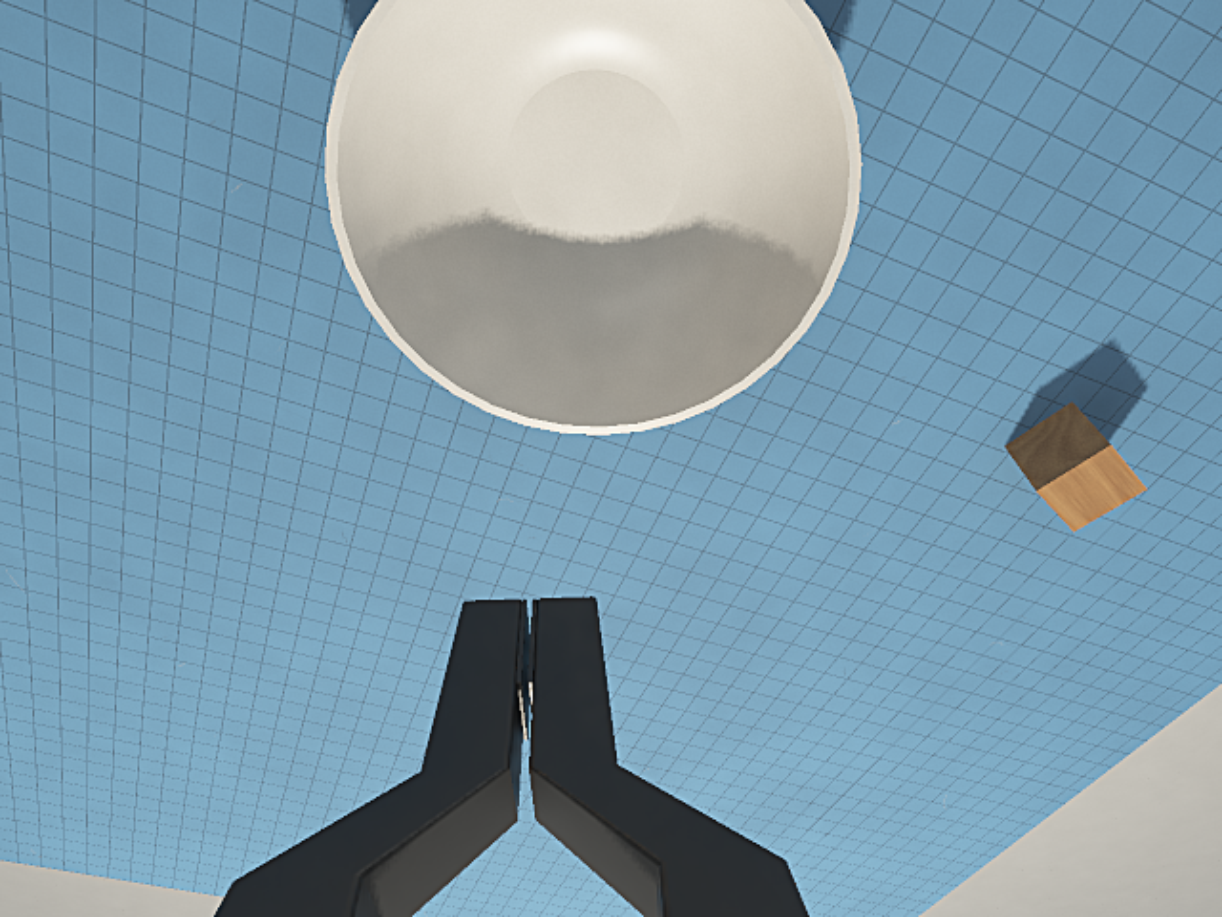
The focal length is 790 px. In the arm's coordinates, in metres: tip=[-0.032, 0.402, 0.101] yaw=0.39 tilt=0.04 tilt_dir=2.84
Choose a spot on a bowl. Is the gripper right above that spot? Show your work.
Bowl: at (592, 197)
Going straight down, the gripper lands at: (571, 224)
Error right in the picture ≈ 0.008 m
Error up in the picture ≈ 0.009 m
Picture right, in the arm's axes = (cos(yaw), sin(yaw)) = (cos(0.39), sin(0.39)) = (0.925, 0.380)
Picture up, in the arm's axes = (-sin(yaw), cos(yaw)) = (-0.380, 0.925)
Move = error right * picture right + error up * picture up = 0.008 * (0.925, 0.380) + 0.009 * (-0.380, 0.925) = (0.004, 0.011) m
Target = tip + move = (-0.032, 0.402) + (0.004, 0.011) = (-0.028, 0.413) m
Length of the move = sqrt(0.004^2 + 0.011^2) = 0.012 m
Lined up (within 0.02 m)? 0.012 < 0.02, so yes
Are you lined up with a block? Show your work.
Block: at (1074, 467)
Going straight down, the gripper lands at: (571, 224)
Error right in the picture ≈ 0.181 m
Error up in the picture ≈ -0.083 m
Picture right, in the arm's axes = (cos(yaw), sin(yaw)) = (cos(0.39), sin(0.39)) = (0.925, 0.380)
Picture up, in the arm's axes = (-sin(yaw), cos(yaw)) = (-0.380, 0.925)
Move = error right * picture right + error up * picture up = 0.181 * (0.925, 0.380) + (-0.083) * (-0.380, 0.925) = (0.199, -0.008) m
Target = tip + move = (-0.032, 0.402) + (0.199, -0.008) = (0.167, 0.394) m
Length of the move = sqrt(0.199^2 + (-0.008)^2) = 0.199 m
Lined up (within 0.02 m)? 0.199 >= 0.02, so no
